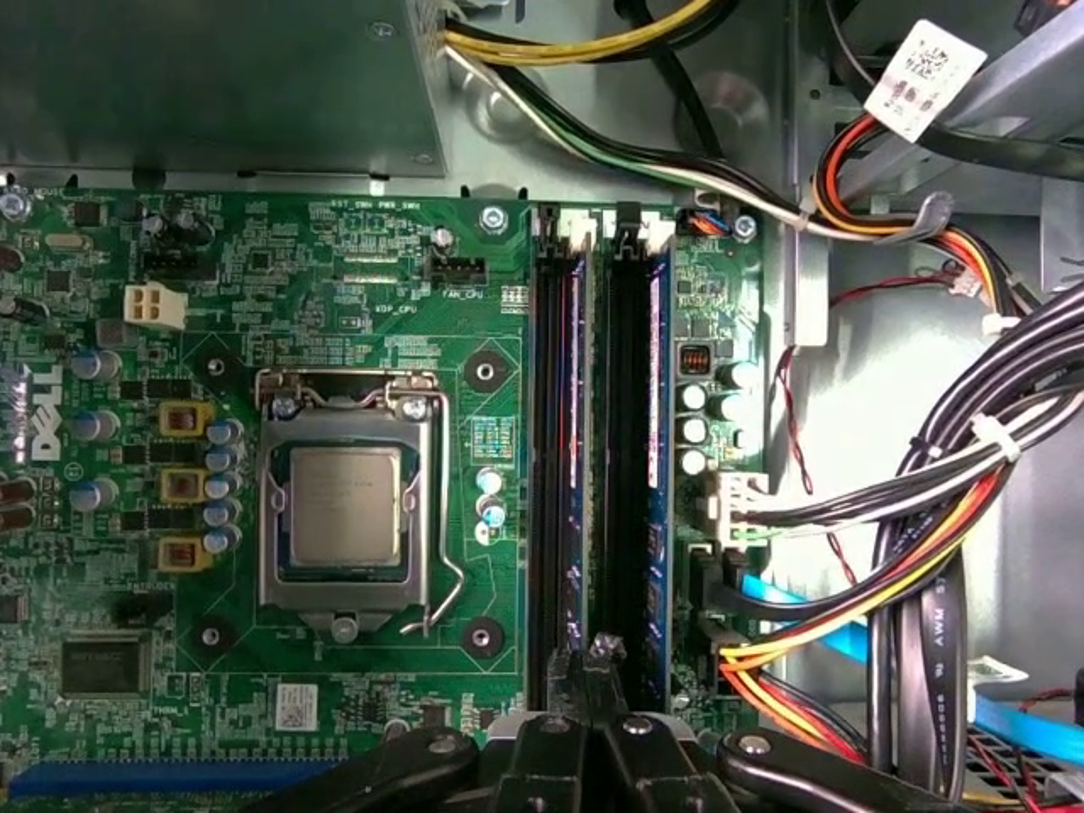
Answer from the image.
Q1. Depth reading at the green motherboard? Measure in cm. Roughly is fine. Leave out the unit.
A1. 19

Q2. Does the processor socket fit in 7 cm of space side to side?
A2. yep

Q3. What's the range from the camera to the processor socket? Measure in cm. Roughly is fine. Leave out the unit.
A3. 18

